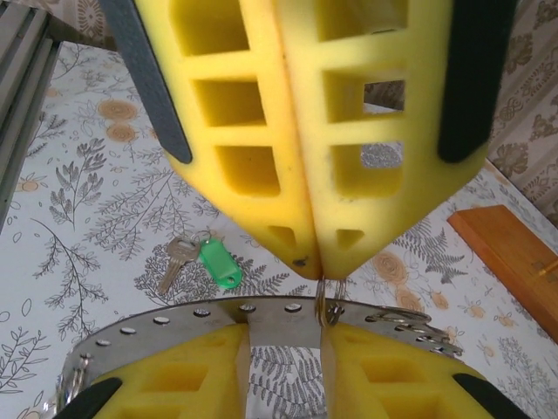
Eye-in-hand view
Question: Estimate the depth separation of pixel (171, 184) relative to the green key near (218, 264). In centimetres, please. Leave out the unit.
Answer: 5.0

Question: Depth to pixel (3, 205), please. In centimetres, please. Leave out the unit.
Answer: 24.8

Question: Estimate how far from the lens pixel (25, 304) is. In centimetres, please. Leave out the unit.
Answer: 20.6

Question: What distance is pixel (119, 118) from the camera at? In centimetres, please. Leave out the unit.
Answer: 35.9

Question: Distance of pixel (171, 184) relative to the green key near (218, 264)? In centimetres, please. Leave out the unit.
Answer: 9.8

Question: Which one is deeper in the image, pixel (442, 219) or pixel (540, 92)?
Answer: pixel (540, 92)

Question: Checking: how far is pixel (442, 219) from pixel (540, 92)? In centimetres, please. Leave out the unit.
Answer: 35.3

